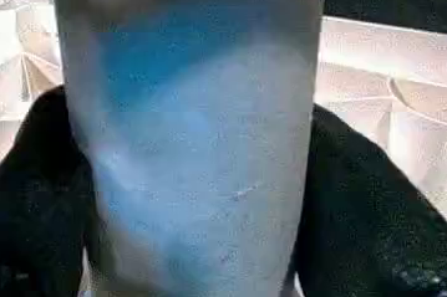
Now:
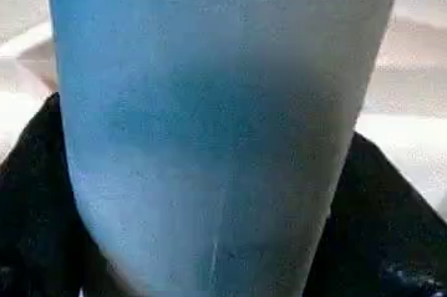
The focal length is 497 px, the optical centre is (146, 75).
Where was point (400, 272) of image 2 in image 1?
on the gripper
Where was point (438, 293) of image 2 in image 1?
on the gripper
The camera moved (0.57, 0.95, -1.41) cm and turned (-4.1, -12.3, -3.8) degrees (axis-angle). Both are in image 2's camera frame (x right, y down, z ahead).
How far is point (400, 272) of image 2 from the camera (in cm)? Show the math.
In image 1: it moves with the camera, so can't triangulate
Estimated depth ≈ 6.5 cm
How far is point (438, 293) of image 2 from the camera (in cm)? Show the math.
In image 1: it moves with the camera, so can't triangulate
Estimated depth ≈ 6.0 cm
